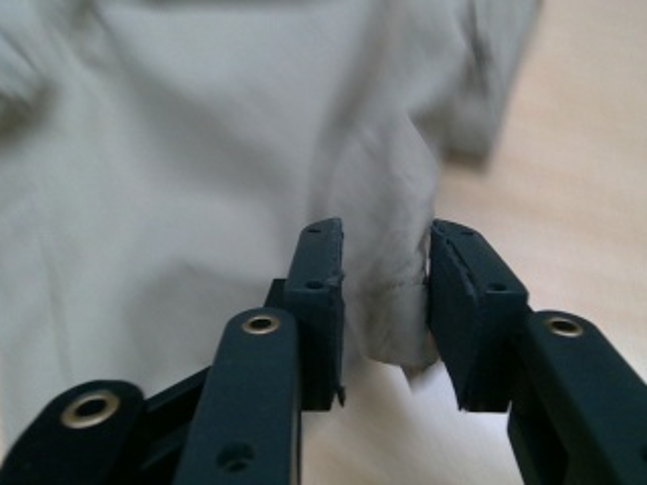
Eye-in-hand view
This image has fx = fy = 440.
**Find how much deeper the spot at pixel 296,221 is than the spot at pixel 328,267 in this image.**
11.3 centimeters.

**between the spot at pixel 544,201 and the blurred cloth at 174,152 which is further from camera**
The blurred cloth at 174,152.

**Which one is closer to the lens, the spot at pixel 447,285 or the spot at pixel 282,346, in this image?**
The spot at pixel 282,346.

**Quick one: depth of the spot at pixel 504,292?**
7.3 centimeters.

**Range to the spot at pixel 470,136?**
21.4 centimeters.

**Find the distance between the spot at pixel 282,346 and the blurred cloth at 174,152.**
17.9 centimeters.

